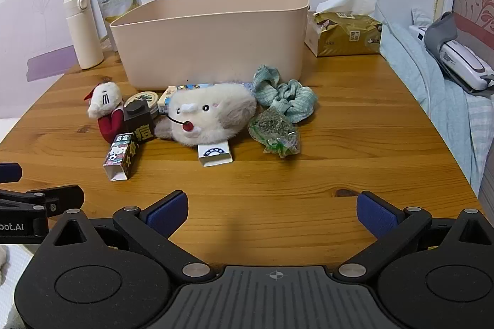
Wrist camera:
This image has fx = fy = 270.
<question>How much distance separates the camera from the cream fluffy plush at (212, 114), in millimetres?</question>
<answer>254 mm</answer>
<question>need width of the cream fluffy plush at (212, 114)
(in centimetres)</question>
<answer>5.6 cm</answer>
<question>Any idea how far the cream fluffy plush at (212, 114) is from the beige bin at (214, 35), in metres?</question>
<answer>0.117 m</answer>
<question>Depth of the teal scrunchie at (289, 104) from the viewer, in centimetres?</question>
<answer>30.4 cm</answer>
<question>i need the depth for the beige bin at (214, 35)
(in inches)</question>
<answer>12.1 in</answer>
